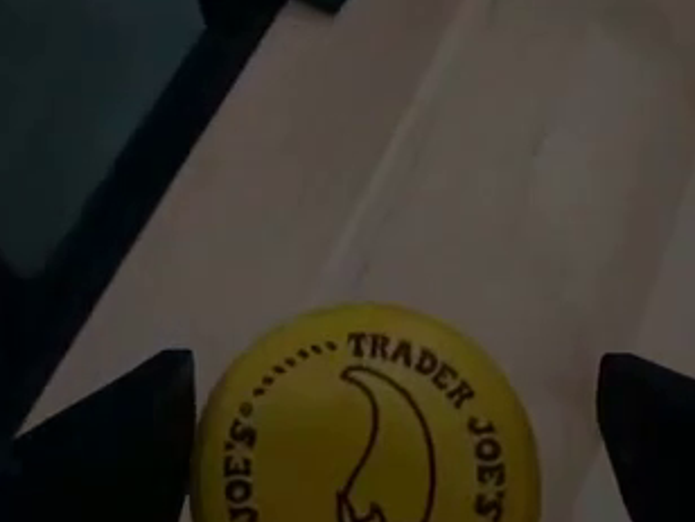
The scene depth at the yellow-lidded jar located at (x=364, y=473) is 3.5 in.
The nearer to the camera, of the surface at (x=177, y=21) and the surface at (x=233, y=193), is the surface at (x=233, y=193).
Out of the surface at (x=247, y=403) and the surface at (x=594, y=53), the one further from the camera is the surface at (x=594, y=53).
The estimated depth of the surface at (x=34, y=414) from the camera is 8.3 in.
